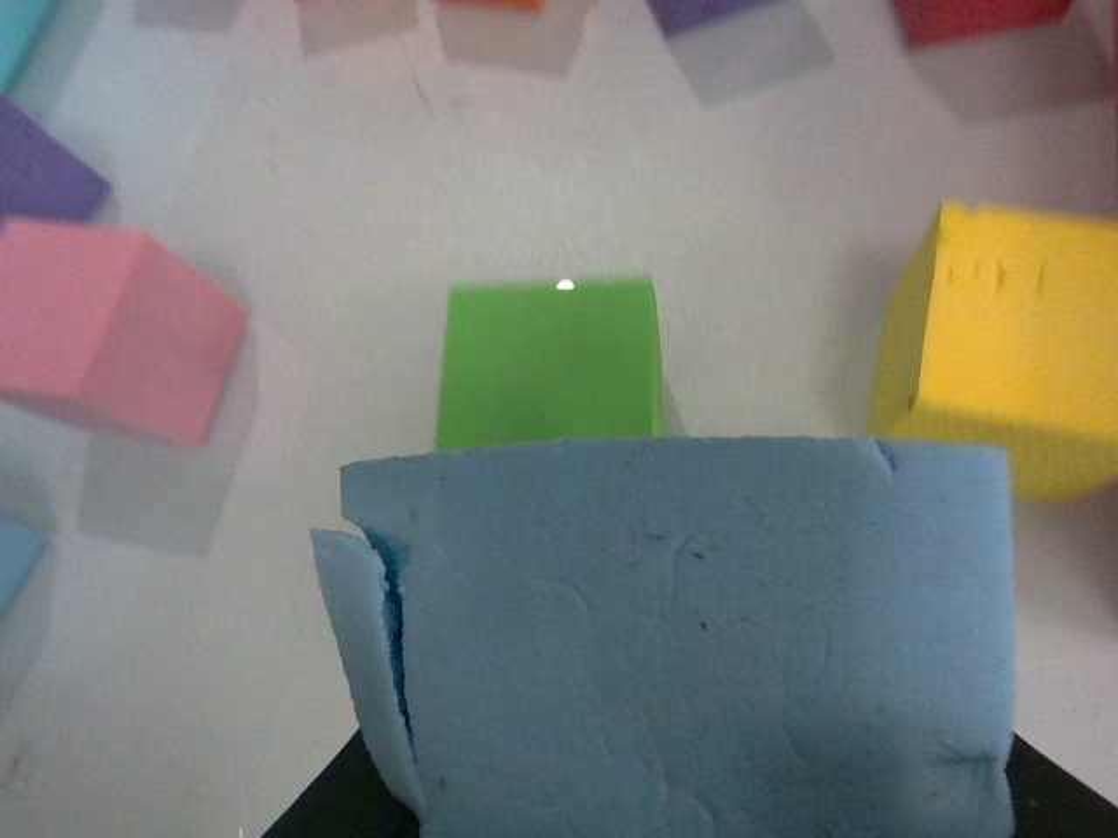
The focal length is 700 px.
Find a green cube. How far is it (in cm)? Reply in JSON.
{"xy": [551, 367], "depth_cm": 19.7}
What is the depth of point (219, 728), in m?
0.24
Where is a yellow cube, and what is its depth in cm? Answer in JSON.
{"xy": [1005, 348], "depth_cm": 17.7}
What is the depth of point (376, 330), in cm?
28.4
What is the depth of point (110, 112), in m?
0.35
